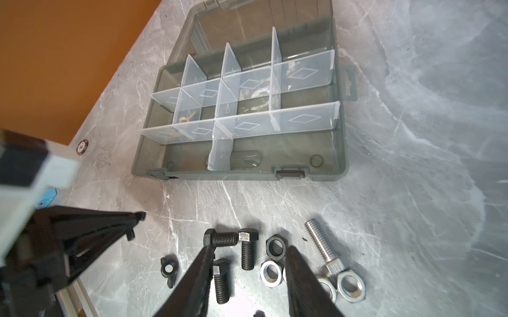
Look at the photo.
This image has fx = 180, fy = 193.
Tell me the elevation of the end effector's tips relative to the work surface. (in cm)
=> 13.2
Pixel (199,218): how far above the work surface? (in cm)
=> 0.0
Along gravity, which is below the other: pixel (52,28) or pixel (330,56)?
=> pixel (330,56)
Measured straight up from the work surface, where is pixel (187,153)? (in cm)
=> 0.0
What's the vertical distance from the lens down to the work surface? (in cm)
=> 23.1
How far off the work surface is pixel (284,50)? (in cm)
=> 1.8
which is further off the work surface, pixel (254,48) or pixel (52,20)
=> pixel (52,20)
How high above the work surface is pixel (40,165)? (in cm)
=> 16.8
